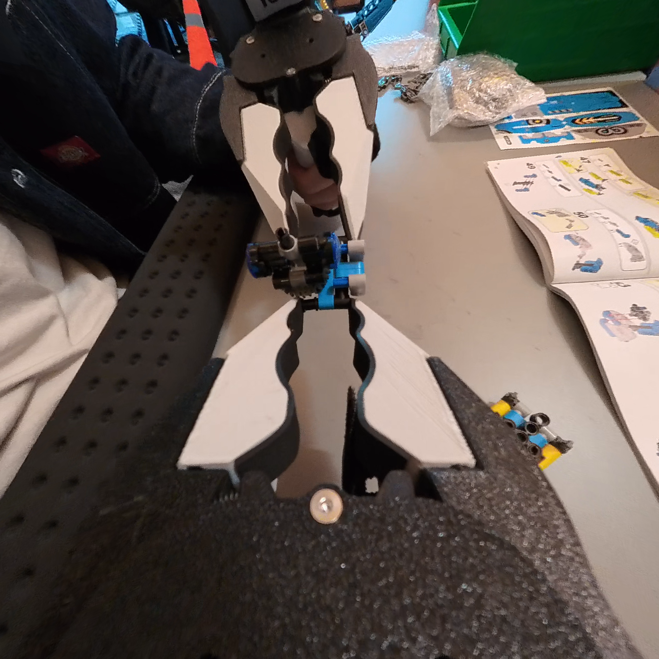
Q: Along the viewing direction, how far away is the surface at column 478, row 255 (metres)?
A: 0.254 m
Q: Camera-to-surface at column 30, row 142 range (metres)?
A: 0.237 m
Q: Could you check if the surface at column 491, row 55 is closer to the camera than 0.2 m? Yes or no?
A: no
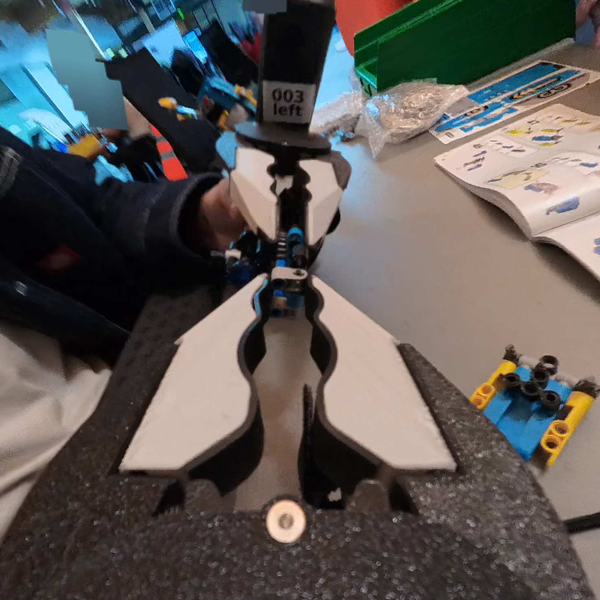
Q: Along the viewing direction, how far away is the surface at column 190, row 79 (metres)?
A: 3.618 m
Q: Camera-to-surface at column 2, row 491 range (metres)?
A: 0.247 m
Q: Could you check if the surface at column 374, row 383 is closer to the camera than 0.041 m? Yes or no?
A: no
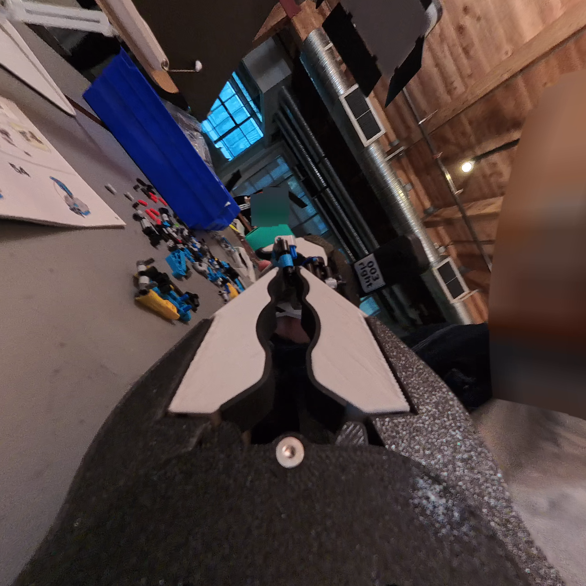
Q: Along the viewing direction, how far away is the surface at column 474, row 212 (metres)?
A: 3.111 m
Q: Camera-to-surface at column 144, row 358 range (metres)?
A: 0.169 m
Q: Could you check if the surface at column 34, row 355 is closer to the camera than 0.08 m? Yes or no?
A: no
